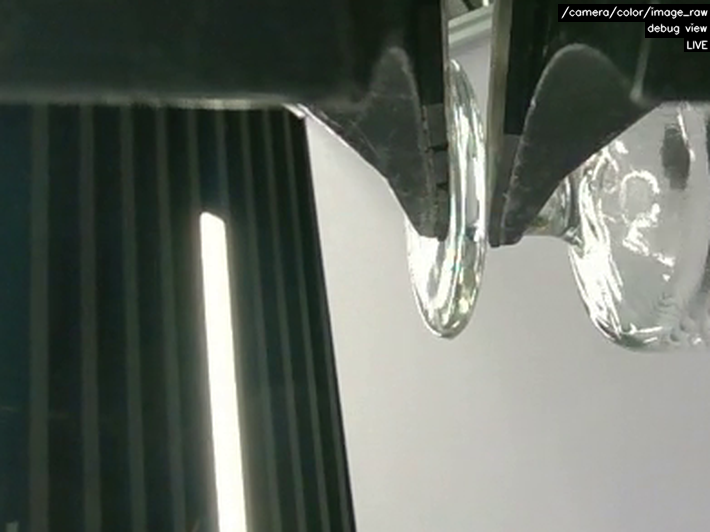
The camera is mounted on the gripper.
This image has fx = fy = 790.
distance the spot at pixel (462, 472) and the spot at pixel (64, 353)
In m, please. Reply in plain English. They're about 1.54 m apart.
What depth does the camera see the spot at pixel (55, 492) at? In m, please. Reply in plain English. Close to 1.98 m.
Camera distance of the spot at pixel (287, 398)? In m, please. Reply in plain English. Looks like 2.82 m.
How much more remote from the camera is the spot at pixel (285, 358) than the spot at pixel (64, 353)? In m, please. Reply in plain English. It's 0.78 m farther away.
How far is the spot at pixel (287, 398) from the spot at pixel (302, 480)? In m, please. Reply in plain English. They're about 0.29 m apart.
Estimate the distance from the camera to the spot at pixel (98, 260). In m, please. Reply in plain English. That's 2.31 m.
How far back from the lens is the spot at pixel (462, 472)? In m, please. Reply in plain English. 0.81 m, roughly.
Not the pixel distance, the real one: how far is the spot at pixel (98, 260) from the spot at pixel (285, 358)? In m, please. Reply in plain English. ~0.82 m
